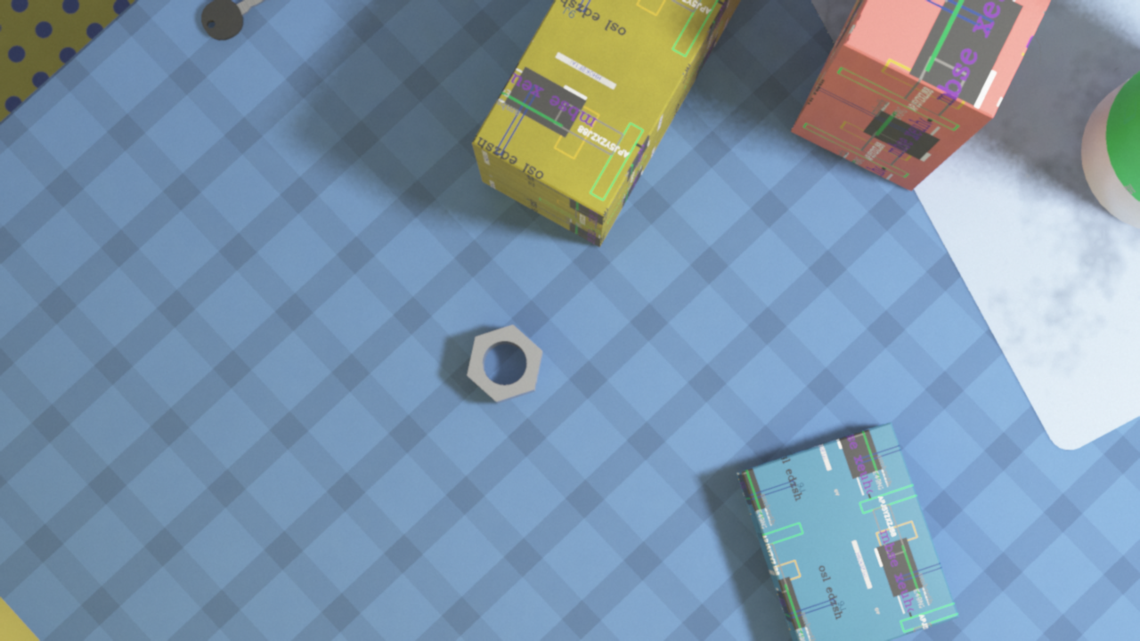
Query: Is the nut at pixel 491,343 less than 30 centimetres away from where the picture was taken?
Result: Nope
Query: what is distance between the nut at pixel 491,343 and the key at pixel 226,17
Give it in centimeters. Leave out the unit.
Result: 20.6
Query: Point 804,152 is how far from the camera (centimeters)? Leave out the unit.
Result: 86.9
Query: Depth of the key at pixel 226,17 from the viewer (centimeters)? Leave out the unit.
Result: 87.2
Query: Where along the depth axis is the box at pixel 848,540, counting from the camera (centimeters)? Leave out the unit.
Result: 82.3
